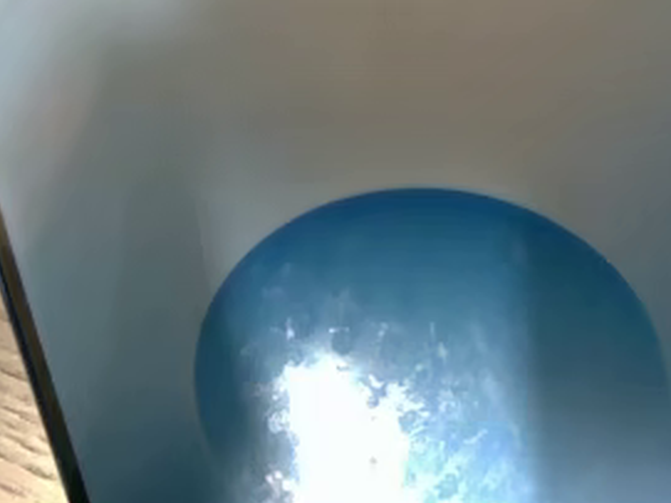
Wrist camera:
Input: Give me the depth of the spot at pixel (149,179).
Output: The depth is 3 inches.
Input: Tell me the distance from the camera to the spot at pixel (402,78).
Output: Around 3 inches.
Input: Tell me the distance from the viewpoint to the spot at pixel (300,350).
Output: Roughly 3 inches from the viewpoint.
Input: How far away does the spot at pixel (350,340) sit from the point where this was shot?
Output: 3 inches, roughly.
